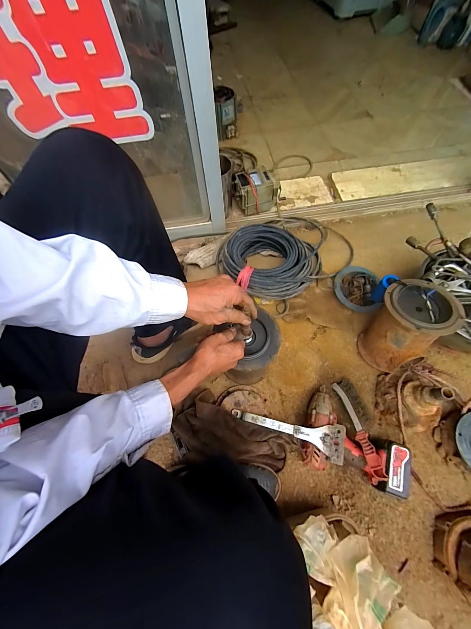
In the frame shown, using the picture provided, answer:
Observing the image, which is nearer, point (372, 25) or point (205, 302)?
point (205, 302)

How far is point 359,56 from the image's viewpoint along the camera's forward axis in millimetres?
1476

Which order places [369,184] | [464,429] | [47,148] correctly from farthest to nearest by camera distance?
[369,184] → [464,429] → [47,148]

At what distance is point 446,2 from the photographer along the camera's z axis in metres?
1.406

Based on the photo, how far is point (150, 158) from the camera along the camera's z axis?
2.451 ft

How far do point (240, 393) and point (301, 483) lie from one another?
25.4 cm

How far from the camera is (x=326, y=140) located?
121.8 centimetres

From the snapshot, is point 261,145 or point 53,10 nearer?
point 53,10

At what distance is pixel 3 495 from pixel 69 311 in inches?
7.30

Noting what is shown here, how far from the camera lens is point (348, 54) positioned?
1.484 meters

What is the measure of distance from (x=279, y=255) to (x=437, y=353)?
557 mm

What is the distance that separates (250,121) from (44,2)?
1.031m

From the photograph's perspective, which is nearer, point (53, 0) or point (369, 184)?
point (53, 0)

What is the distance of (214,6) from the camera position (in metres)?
1.483

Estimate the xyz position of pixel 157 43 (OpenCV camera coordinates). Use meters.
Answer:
(-0.357, -1.231, 1.120)

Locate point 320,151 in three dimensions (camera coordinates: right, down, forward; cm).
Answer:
(41.2, -79.0, 119.3)

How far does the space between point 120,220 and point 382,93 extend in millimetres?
1751

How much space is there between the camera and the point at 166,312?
35.3 cm

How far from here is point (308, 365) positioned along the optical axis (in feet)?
2.328

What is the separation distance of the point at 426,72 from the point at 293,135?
3.076 ft

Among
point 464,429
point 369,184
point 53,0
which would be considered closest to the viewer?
point 53,0

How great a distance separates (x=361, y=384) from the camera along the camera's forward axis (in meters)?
0.688

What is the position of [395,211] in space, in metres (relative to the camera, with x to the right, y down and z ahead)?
(0.659, -0.424, 1.017)
